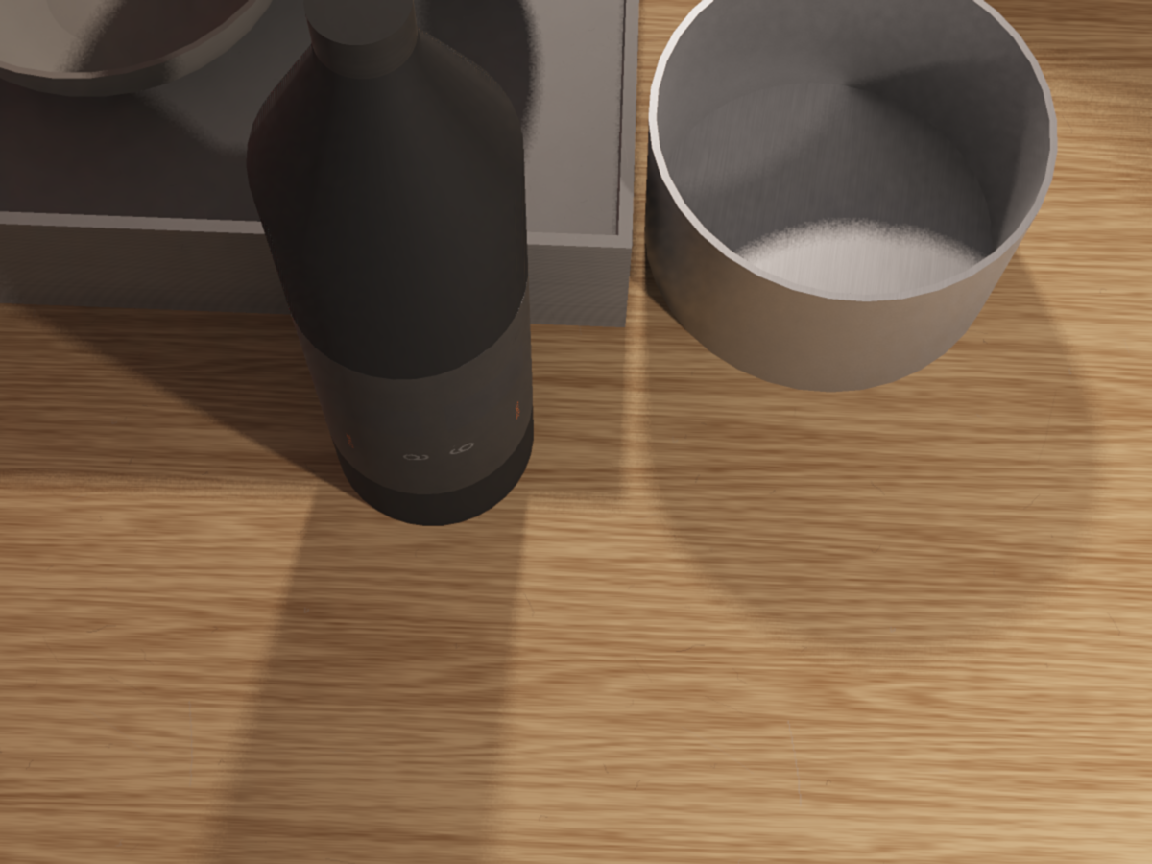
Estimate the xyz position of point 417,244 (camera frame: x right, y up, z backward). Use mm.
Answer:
(-48, 57, -515)

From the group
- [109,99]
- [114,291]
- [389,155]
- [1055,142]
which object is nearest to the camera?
[389,155]

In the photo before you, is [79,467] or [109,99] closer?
[79,467]

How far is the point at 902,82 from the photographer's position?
2.627 ft

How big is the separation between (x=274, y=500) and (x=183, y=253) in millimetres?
113

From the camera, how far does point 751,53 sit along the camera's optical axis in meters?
0.79

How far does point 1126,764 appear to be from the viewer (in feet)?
2.29

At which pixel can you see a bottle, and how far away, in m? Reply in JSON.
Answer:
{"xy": [402, 257], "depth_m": 0.517}

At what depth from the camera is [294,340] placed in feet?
2.52

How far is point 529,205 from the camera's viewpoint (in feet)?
2.60

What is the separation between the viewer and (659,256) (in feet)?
2.47

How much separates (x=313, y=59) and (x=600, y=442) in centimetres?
30.3

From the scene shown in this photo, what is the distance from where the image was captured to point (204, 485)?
74.1cm

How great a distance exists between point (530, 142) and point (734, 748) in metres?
0.30

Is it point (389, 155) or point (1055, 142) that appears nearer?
point (389, 155)

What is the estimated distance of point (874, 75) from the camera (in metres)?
0.81

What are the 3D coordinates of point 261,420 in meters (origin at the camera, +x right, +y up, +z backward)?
(-0.140, 0.005, -0.753)
